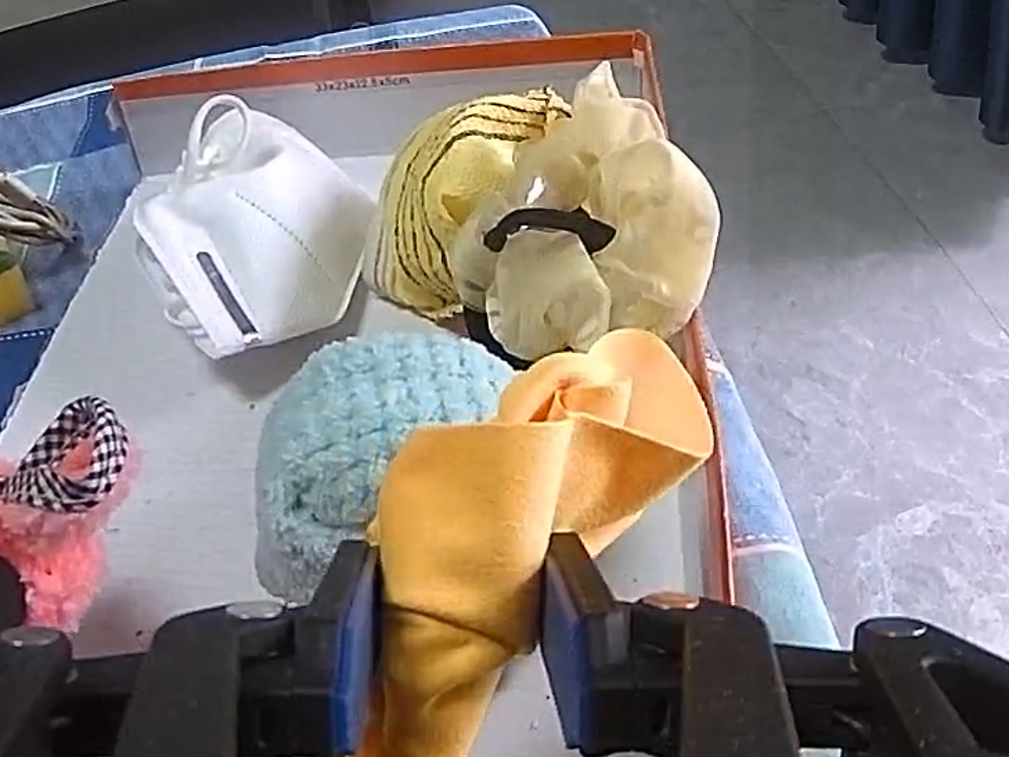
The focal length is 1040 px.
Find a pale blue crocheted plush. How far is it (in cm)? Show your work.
Location: (348, 408)
Edge pixels: (257, 529), (453, 335)
Apparent size = √((453 - 257)² + (529 - 335)²) = 276 px
Real size ≈ 6.3 cm
Depth = focal length · real size / apparent size = 1040 · 6.3 / 276 = 23.7 cm
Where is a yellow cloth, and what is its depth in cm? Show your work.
Location: (586, 440)
Edge pixels: (378, 506), (536, 627)
Apparent size = √((536 - 378)² + (627 - 506)²) = 199 px
Real size ≈ 2.7 cm
Depth = focal length · real size / apparent size = 1040 · 2.7 / 199 = 14.1 cm
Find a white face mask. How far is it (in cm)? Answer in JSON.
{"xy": [255, 234], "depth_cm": 34.6}
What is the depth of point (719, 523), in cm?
22.2
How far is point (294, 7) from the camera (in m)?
1.600
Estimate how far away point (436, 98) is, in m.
0.425
